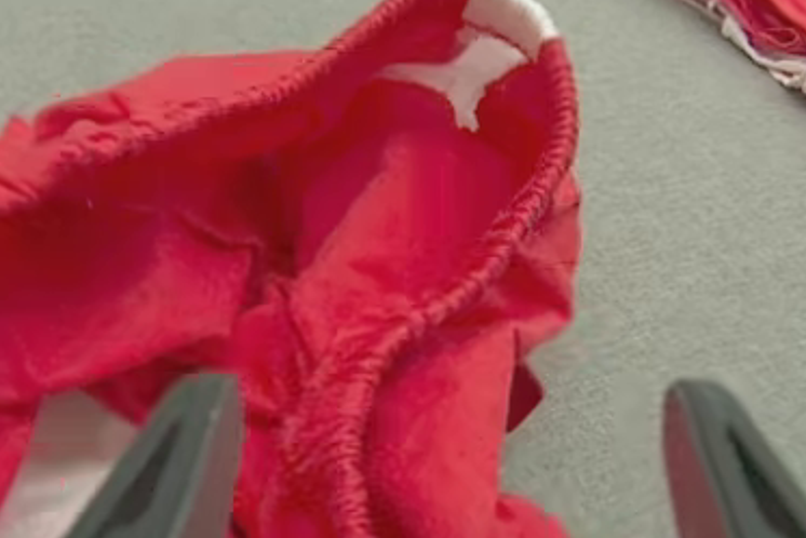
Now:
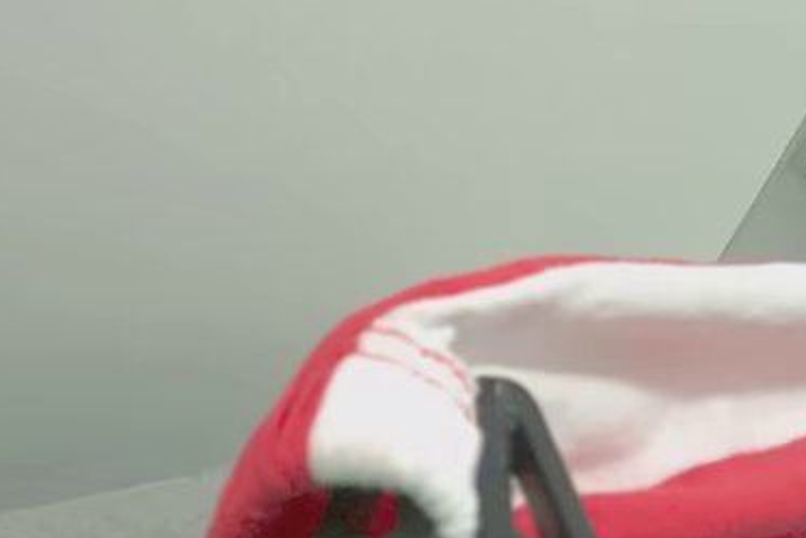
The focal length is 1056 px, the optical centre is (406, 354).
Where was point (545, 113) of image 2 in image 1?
out of view
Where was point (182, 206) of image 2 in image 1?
out of view
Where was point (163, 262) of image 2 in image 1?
out of view
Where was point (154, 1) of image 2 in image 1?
out of view
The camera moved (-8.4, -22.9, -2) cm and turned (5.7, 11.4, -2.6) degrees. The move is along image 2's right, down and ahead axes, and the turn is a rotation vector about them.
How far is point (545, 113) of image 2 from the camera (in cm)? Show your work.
Same point in image 1: out of view, so can't triangulate
Depth: about 88.6 cm
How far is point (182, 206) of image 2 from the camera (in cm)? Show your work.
Same point in image 1: out of view, so can't triangulate
Depth: about 72.4 cm
